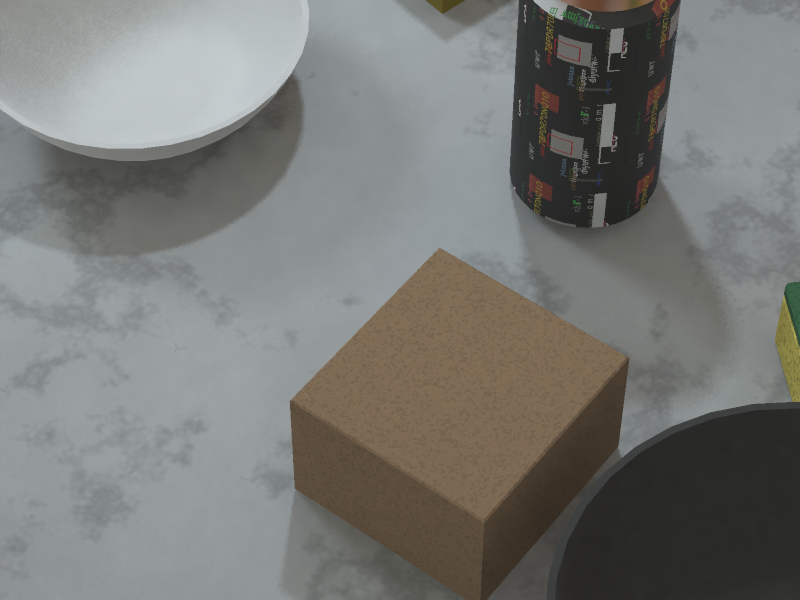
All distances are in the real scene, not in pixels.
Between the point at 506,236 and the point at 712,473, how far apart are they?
16.8cm

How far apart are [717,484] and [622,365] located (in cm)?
5.8

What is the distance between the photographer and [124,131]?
1.068 metres

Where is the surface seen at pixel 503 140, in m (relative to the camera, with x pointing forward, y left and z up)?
(1.070, -0.046, 0.070)

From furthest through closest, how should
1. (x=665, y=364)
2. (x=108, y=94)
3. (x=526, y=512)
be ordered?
1. (x=108, y=94)
2. (x=665, y=364)
3. (x=526, y=512)

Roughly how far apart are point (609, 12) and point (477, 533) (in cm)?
21.0

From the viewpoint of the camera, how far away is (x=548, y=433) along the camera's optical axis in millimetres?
898

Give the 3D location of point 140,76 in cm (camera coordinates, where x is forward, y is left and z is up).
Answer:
(108.9, 11.6, 10.0)

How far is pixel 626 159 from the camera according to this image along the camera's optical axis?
1.002m

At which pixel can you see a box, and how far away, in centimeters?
(458, 424), 90.1 centimeters

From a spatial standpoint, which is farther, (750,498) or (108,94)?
(108,94)

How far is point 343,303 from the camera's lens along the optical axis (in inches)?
39.88

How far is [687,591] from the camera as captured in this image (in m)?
0.915

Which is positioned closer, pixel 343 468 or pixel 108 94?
pixel 343 468

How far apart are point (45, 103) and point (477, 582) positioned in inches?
12.37

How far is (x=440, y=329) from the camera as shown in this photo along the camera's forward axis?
92.9 centimetres

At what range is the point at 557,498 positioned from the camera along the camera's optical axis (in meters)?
0.933

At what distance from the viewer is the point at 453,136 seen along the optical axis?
107.2 centimetres
